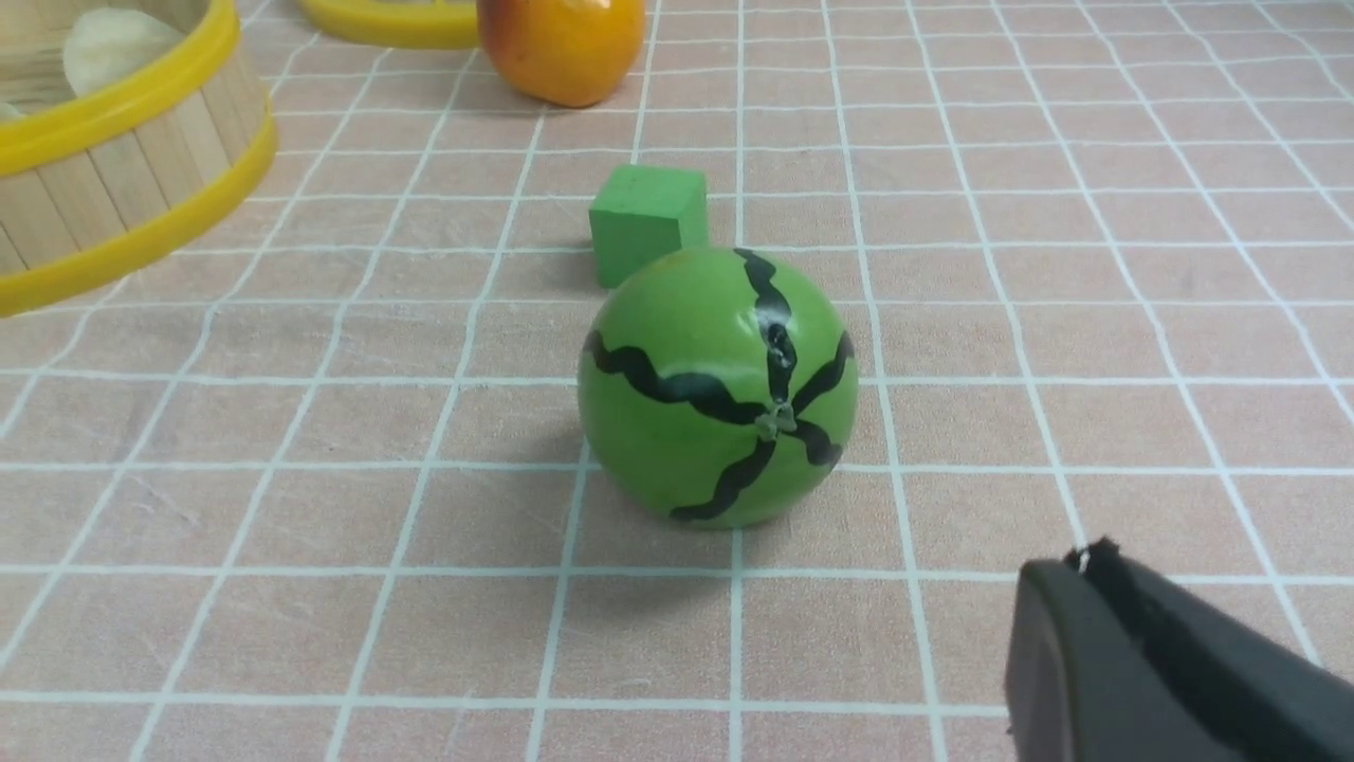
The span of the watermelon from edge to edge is three inches.
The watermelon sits nine inches from the camera.
